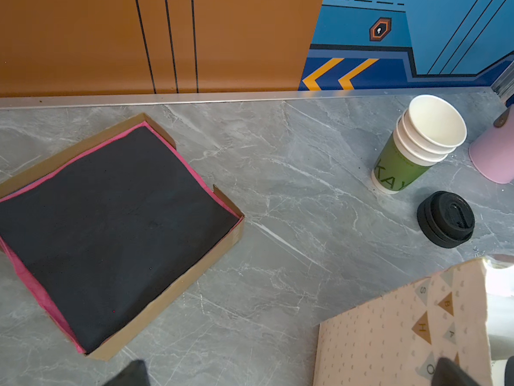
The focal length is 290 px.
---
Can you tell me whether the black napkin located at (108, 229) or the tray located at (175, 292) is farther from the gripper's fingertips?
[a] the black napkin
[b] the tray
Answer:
[a] the black napkin
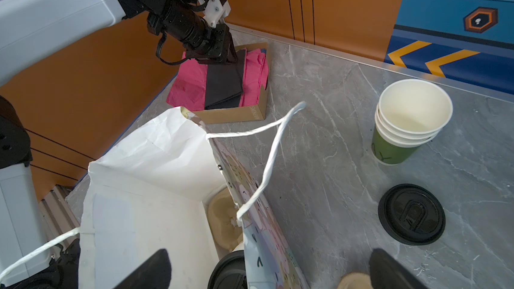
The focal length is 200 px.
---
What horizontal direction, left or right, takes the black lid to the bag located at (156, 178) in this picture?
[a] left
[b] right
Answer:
[a] left
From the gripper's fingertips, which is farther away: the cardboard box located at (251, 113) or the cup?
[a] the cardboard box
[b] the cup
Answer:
[a] the cardboard box
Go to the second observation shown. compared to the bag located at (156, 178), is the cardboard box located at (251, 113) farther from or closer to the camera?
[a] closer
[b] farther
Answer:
[b] farther
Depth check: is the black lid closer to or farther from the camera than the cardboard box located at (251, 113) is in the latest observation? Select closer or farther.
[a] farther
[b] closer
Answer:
[b] closer
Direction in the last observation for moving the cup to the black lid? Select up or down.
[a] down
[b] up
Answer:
[a] down
